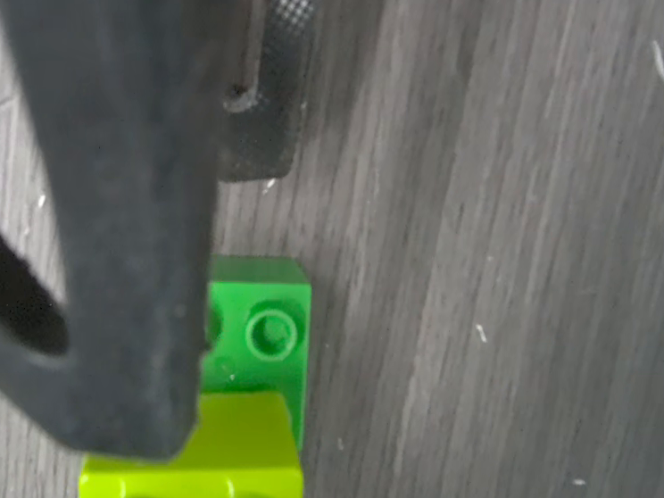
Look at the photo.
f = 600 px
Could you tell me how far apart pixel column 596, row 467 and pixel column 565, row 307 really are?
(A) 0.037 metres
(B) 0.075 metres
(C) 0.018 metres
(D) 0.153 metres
A
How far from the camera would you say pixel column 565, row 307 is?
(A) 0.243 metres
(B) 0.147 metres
B
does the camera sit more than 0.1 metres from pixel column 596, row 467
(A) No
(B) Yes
B
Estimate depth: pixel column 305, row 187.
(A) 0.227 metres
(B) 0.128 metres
B
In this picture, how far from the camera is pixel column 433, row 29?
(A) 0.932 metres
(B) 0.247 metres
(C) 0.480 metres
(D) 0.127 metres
D
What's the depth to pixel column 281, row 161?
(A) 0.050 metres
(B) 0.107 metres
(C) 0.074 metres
B
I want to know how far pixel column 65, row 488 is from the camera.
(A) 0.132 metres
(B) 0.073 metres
A
